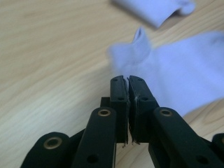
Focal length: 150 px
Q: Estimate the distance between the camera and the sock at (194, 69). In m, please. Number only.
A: 0.168
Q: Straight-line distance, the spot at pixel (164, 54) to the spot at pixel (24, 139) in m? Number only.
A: 0.165
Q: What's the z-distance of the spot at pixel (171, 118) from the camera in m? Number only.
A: 0.070
